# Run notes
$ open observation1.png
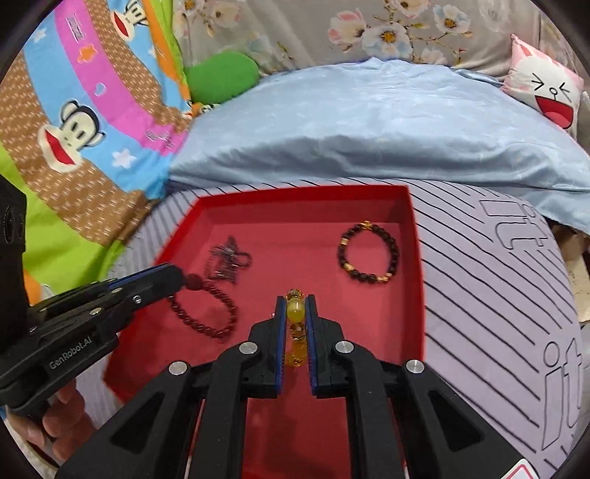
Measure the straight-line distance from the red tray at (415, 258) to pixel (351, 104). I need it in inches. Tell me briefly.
About 15.8 in, straight-line.
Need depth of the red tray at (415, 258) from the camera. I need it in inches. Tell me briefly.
The red tray at (415, 258) sits about 5.9 in away.
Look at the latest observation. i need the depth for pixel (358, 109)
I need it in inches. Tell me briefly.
Roughly 14.8 in.
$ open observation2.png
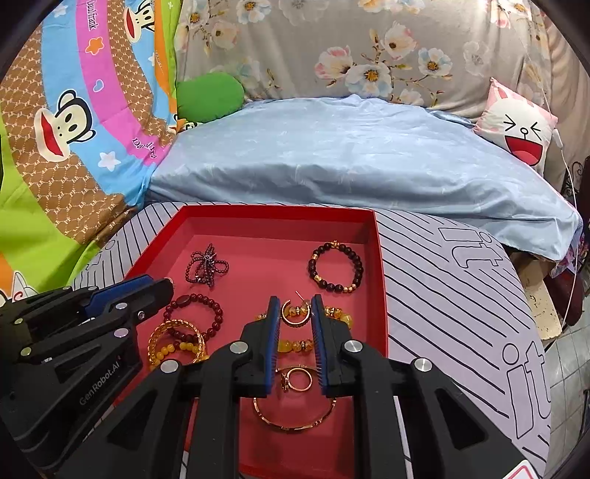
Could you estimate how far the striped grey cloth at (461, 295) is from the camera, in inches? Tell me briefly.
7.6 in, roughly.
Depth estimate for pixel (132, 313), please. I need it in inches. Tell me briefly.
It's roughly 3.6 in from the lens.
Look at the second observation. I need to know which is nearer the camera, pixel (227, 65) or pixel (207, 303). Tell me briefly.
The closer one is pixel (207, 303).
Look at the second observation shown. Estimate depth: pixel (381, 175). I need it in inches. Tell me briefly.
13.9 in or so.
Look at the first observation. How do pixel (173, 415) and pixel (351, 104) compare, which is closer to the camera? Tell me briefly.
The closer one is pixel (173, 415).
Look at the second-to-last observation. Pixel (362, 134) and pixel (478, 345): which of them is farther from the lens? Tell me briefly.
Pixel (362, 134), by depth.
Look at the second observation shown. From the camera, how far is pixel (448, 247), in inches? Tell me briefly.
Estimated at 9.7 in.
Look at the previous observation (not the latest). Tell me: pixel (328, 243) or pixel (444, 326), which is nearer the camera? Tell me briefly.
Pixel (444, 326) is nearer the lens.
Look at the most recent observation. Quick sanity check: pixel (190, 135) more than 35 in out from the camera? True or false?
false
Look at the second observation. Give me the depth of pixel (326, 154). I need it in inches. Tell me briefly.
15.9 in from the camera.
